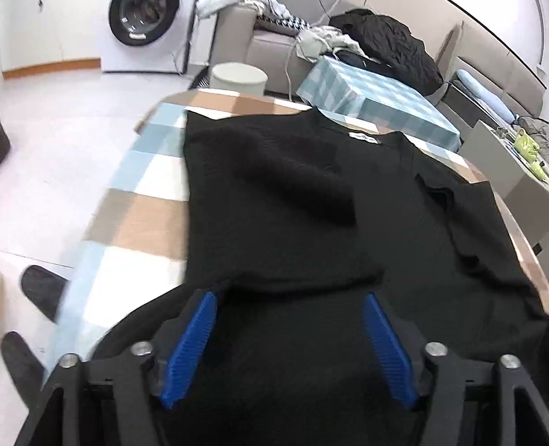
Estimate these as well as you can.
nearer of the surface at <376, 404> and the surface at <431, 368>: surface at <431, 368>
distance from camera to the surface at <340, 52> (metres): 1.38
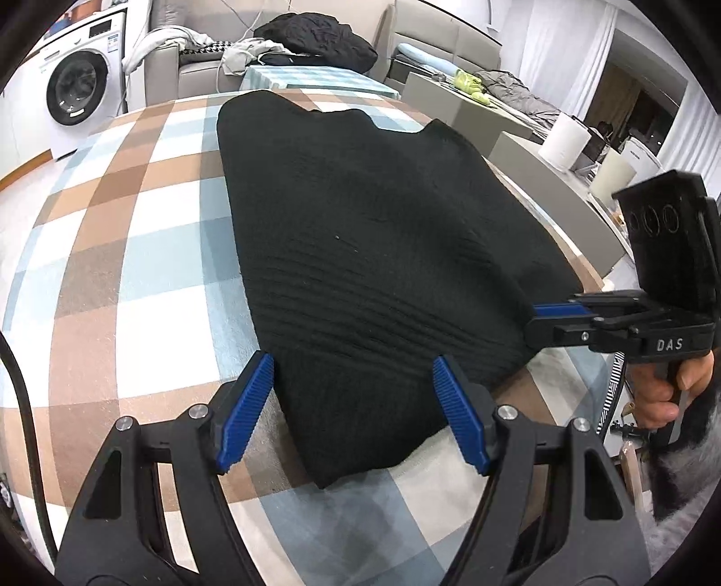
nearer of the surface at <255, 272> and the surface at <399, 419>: surface at <399, 419>
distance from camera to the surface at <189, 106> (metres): 0.38
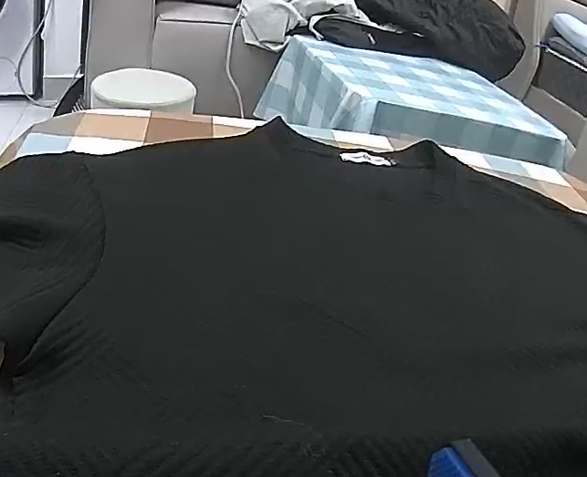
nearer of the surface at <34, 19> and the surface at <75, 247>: surface at <75, 247>
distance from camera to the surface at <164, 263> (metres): 0.37
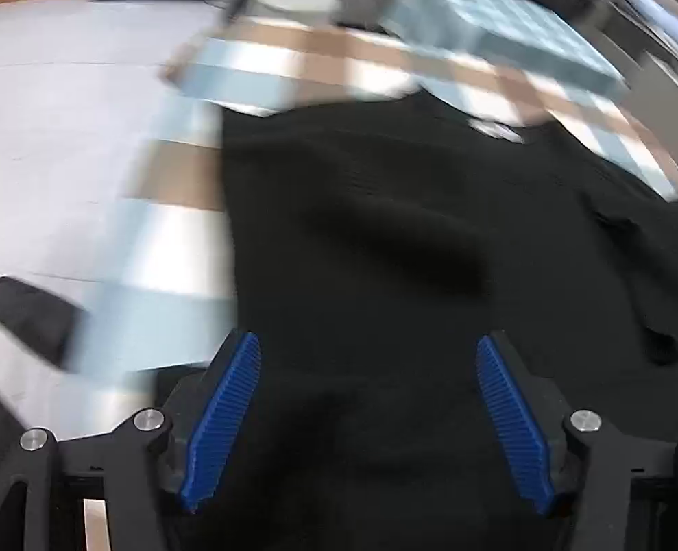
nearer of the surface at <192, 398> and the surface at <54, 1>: surface at <192, 398>
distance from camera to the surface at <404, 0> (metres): 1.38
